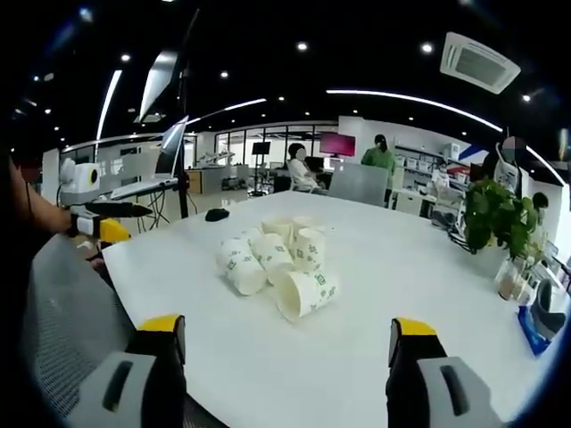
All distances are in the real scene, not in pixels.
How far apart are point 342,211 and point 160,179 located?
0.816m

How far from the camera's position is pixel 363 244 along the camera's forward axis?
52.4 centimetres

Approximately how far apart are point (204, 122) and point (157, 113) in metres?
1.729

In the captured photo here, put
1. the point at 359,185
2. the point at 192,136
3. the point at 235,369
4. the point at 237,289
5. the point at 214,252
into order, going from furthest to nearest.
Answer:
the point at 192,136 > the point at 359,185 > the point at 214,252 > the point at 237,289 > the point at 235,369

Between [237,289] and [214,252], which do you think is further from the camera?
[214,252]

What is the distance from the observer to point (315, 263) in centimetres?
34.9

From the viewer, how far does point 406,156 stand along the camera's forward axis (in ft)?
13.042

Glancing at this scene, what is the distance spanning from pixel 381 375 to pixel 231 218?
0.662 m

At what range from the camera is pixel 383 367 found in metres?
0.166

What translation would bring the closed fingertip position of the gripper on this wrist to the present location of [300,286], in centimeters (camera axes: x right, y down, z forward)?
(0.7, 1.9, 11.3)

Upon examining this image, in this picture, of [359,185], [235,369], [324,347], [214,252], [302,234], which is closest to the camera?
[235,369]

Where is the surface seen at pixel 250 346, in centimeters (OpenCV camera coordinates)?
(-4.6, 14.7, 20.5)

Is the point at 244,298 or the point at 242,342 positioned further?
the point at 244,298

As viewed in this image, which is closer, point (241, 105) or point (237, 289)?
point (237, 289)

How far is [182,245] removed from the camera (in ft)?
1.486

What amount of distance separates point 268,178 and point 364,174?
4256mm

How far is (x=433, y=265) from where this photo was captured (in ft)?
1.334

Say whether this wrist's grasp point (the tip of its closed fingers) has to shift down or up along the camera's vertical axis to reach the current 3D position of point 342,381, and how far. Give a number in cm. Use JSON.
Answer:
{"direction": "down", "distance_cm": 11.7}

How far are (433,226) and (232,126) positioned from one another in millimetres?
6173

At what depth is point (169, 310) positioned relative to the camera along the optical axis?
0.238 meters

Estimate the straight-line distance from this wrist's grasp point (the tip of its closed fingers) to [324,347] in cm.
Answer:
13.1

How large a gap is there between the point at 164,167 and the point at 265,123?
5.632m

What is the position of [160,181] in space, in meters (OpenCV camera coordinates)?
(-0.450, -0.176, 0.548)

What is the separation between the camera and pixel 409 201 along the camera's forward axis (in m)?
2.312

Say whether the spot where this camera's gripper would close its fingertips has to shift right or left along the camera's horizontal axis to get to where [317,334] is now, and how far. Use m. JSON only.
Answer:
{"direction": "right", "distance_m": 0.031}

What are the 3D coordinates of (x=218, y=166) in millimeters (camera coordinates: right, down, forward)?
(-1970, -1871, 4993)

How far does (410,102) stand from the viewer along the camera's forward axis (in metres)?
2.921
